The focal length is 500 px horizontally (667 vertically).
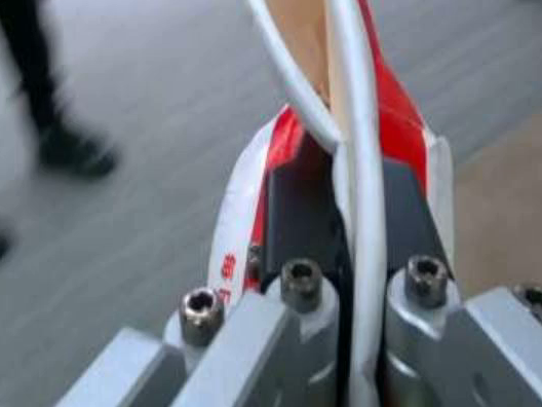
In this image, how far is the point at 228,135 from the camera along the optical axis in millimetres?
1226

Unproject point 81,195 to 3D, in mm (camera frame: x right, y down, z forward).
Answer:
(-455, -16, 1195)

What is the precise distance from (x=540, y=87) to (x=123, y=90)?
1.167m

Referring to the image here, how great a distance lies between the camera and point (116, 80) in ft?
5.253

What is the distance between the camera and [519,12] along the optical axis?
1286 millimetres

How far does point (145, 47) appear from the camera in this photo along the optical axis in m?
1.727

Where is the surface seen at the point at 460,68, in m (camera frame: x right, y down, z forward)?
(0.464, -0.249, 1.177)

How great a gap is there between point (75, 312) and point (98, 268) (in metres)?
0.089

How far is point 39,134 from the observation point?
4.147 ft

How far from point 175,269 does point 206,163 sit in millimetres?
272

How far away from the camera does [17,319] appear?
0.963 metres

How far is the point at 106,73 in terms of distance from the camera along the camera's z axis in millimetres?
1657

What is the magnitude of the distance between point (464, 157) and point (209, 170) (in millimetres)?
555

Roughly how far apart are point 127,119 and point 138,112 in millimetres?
34

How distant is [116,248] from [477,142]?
757 millimetres

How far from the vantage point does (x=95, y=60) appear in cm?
175.8

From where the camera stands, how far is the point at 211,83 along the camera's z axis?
1.439 meters

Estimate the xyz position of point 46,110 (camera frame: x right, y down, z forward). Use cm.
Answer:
(-56.7, -17.8, 124.6)
